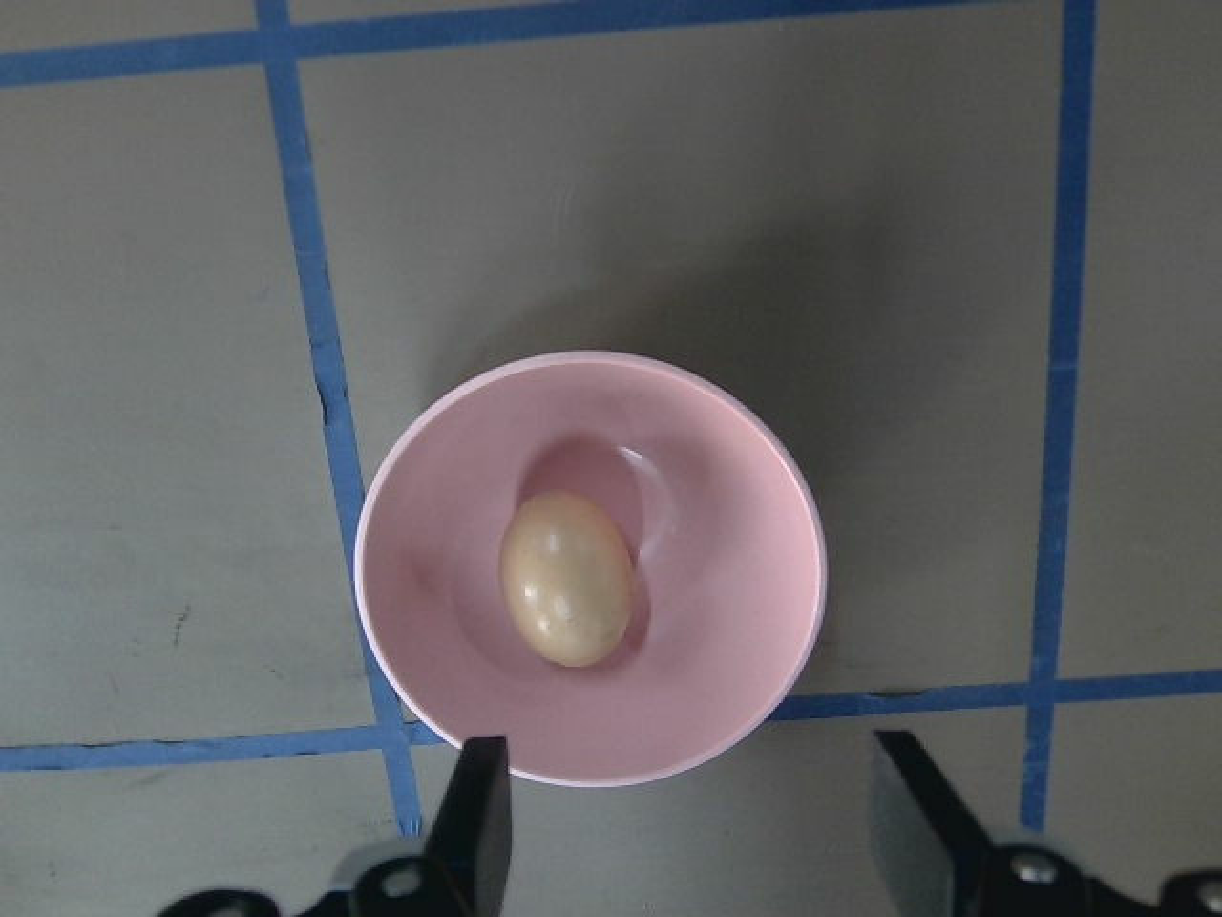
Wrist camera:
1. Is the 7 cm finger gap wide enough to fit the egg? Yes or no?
yes
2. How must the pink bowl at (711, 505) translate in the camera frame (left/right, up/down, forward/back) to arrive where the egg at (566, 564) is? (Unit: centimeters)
left 4.7 cm / down 1.8 cm / back 1.5 cm
